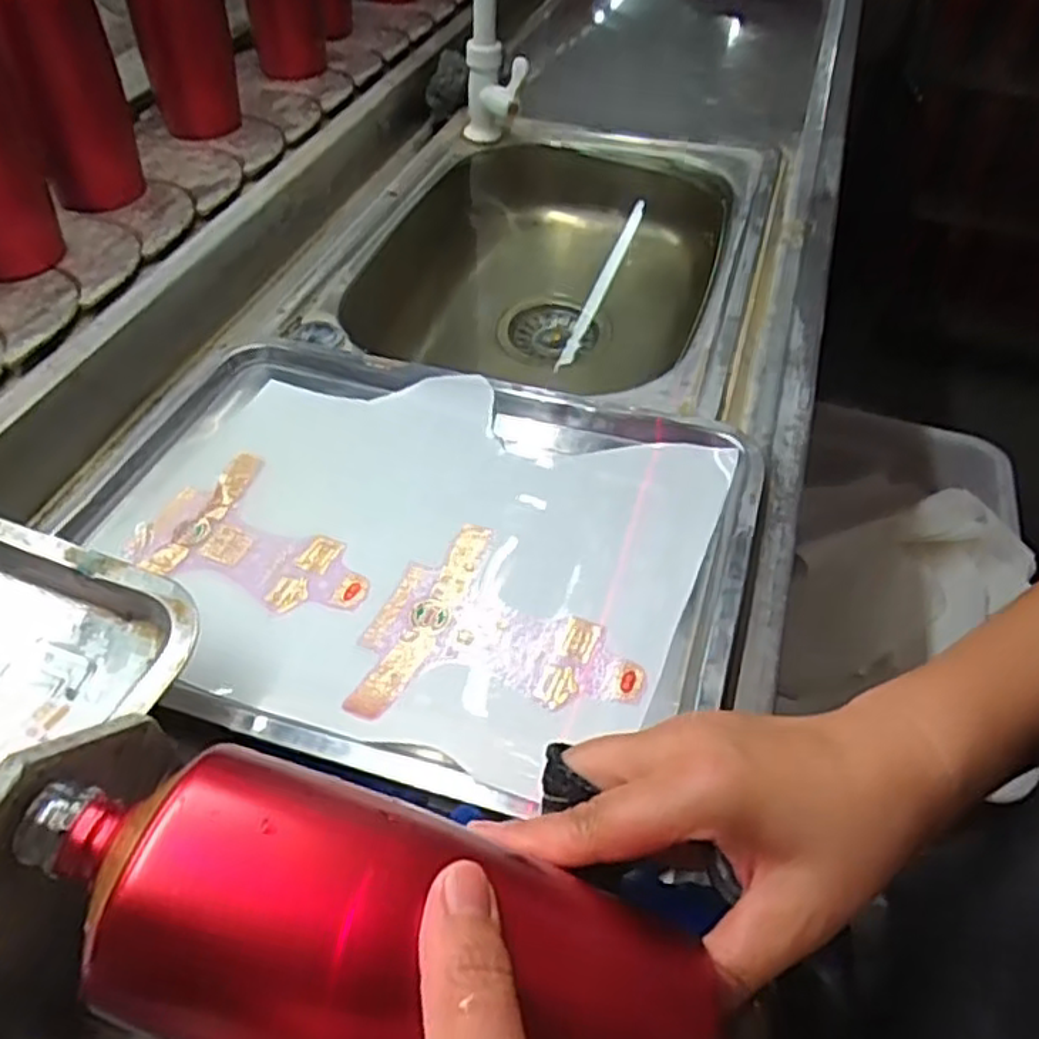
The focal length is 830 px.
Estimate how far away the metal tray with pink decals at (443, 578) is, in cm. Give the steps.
Endpoints: (40, 525), (726, 673)
Physical span ≈ 40.0 cm
Apparent span = √((726 - 40)² + (673 - 525)²) = 702 px
Distance = focal length · physical span / apparent span = 830 · 40.0 / 702 = 47.3 cm
